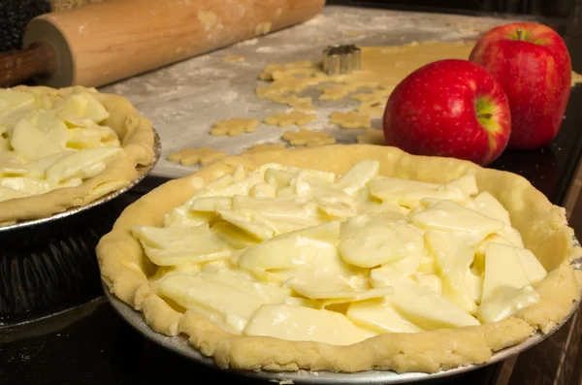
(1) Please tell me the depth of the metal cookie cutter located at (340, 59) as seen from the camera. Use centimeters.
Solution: Approximately 94.8 centimeters.
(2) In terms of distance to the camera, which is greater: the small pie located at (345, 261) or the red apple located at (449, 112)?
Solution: That would be the red apple.
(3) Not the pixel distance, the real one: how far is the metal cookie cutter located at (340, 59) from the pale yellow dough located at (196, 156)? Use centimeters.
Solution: Somewhere around 21.3 centimeters.
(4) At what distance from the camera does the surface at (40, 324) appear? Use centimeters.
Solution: 61.5 centimeters from the camera.
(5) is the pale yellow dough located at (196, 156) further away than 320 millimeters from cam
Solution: yes
